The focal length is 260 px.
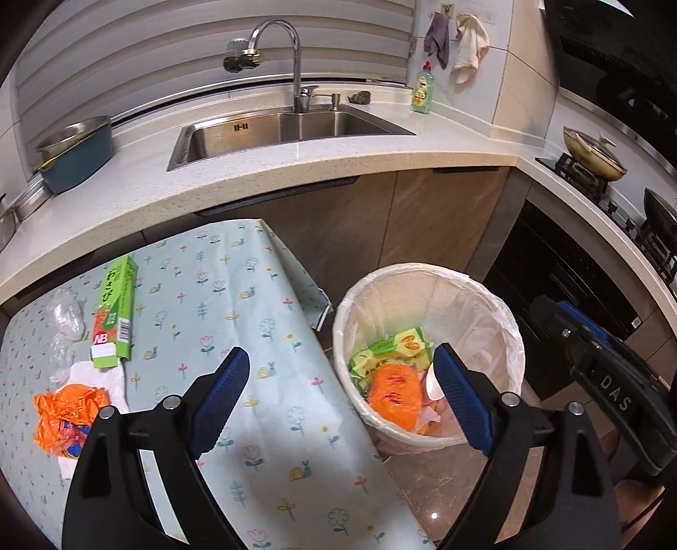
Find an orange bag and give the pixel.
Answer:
[64, 419]

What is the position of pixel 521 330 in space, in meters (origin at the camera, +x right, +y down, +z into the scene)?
(0.729, 0.223, 0.843)

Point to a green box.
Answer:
(115, 313)

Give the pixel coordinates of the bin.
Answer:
[427,356]

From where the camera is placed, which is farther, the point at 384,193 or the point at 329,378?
the point at 384,193

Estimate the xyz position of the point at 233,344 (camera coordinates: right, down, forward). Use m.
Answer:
(-0.106, 0.070, 0.240)

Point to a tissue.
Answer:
[106, 381]

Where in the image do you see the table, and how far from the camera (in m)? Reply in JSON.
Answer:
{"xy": [237, 322], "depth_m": 0.258}

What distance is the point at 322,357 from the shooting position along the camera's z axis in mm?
244

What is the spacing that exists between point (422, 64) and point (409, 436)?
125.1 centimetres

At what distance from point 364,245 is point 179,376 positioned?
50.6 centimetres

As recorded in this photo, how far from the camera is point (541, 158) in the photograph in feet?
2.221

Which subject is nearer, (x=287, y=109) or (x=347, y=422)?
(x=347, y=422)

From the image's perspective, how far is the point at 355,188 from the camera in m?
0.494

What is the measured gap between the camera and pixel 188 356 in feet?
0.736

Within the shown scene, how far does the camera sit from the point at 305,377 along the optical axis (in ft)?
0.730

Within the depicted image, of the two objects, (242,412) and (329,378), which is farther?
(329,378)

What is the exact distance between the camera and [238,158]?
15.86 inches

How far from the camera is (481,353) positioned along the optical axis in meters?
0.339

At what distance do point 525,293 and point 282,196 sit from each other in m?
0.902

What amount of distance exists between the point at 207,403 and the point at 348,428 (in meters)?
0.158

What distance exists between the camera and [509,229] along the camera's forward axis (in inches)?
31.15
